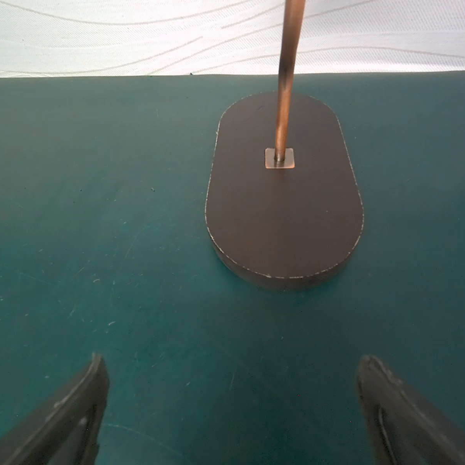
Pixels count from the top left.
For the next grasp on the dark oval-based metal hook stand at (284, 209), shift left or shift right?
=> Right
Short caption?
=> Copper-coloured rod on a dark base
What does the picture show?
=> A copper-coloured rod rises from a dark, rounded base on a dark green surface, with a pale patterned fabric behind it and two gripper fingers in the foreground.
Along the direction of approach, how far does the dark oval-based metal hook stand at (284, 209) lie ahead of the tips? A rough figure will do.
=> 0.13 metres
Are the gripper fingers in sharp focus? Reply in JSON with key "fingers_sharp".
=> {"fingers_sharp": false}
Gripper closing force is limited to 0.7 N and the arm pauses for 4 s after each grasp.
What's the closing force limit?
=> The closing force limit is 0.7 N.
